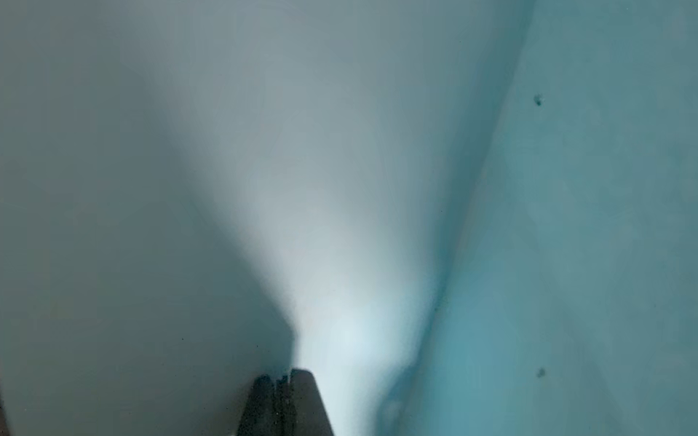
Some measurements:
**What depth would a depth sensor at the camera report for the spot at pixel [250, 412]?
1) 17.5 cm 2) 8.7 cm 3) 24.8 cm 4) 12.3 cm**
2

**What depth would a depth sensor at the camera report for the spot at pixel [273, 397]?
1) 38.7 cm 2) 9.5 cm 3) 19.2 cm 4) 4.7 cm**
2

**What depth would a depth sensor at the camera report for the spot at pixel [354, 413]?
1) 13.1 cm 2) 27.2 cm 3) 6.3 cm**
1

